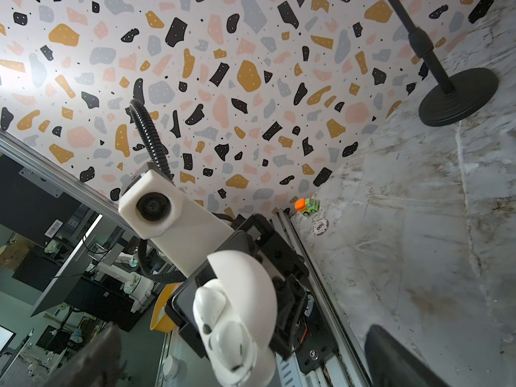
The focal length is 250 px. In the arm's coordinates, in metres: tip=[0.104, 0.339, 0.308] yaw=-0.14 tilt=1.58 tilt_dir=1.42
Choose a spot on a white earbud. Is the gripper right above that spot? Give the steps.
White earbud: pixel (210, 307)
Going straight down, the gripper lands at: (240, 339)
Error right in the picture ≈ -0.011 m
Error up in the picture ≈ 0.016 m
Picture right, in the arm's axes = (cos(yaw), sin(yaw)) = (cos(-0.14), sin(-0.14)) = (0.990, -0.140)
Picture up, in the arm's axes = (-sin(yaw), cos(yaw)) = (0.140, 0.990)
Move = error right × picture right + error up × picture up = -0.011 × (0.990, -0.140) + 0.016 × (0.140, 0.990) = (-0.009, 0.017) m
Goal = tip + move = (0.104, 0.339) + (-0.009, 0.017) = (0.095, 0.356) m
Length of the move = √((-0.009)² + 0.017²) = 0.019 m
Lined up (within 0.02 m)? 0.019 < 0.02, so yes
